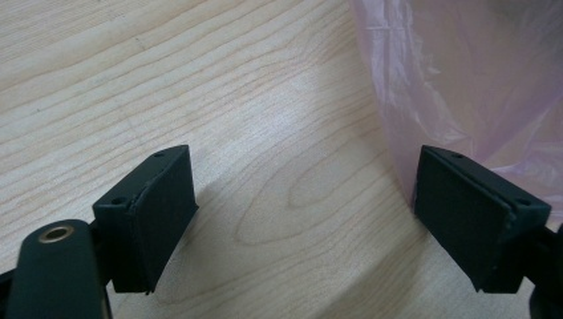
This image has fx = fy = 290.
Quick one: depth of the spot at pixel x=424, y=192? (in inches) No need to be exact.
Approximately 3 inches.
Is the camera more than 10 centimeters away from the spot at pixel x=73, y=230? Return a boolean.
false
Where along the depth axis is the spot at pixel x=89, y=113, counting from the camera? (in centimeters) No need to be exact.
12 centimeters from the camera.
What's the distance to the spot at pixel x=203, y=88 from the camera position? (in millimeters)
I'd estimate 125 millimeters.
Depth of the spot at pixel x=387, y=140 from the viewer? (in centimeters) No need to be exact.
11 centimeters.
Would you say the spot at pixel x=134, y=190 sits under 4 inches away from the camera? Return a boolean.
true
